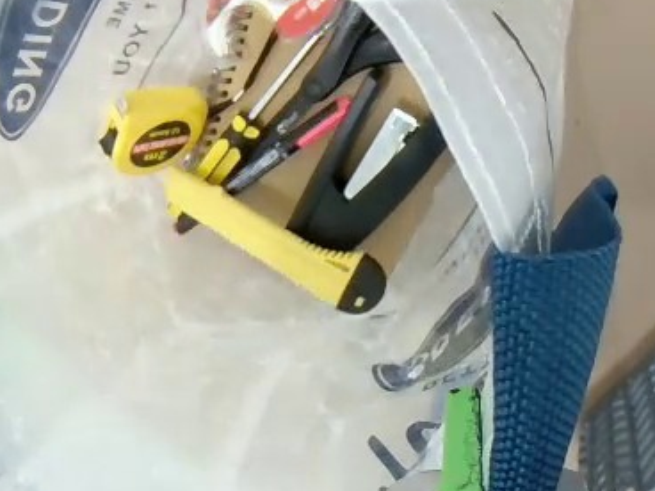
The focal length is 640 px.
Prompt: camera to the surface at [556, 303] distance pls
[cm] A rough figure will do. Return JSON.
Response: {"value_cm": 8}

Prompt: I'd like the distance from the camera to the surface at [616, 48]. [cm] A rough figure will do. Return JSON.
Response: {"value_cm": 32}

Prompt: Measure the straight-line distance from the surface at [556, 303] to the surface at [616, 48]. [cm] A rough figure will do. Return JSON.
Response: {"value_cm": 29}

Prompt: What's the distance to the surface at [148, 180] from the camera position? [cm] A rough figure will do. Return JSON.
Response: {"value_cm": 37}

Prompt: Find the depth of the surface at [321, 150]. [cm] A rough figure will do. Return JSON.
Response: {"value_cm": 35}

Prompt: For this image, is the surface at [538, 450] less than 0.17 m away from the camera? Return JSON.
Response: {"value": true}

